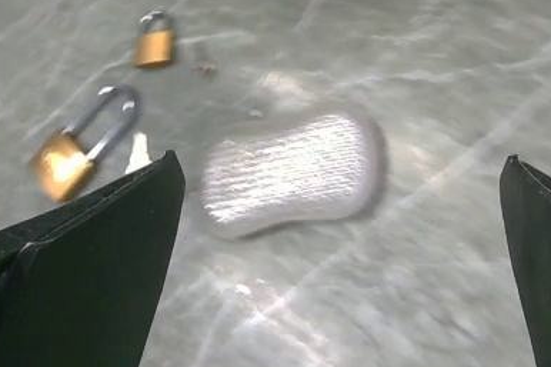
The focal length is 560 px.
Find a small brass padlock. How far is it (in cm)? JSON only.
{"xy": [60, 163], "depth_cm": 51.0}
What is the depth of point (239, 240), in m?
0.45
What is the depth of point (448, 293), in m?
0.39
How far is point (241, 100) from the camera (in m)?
0.49
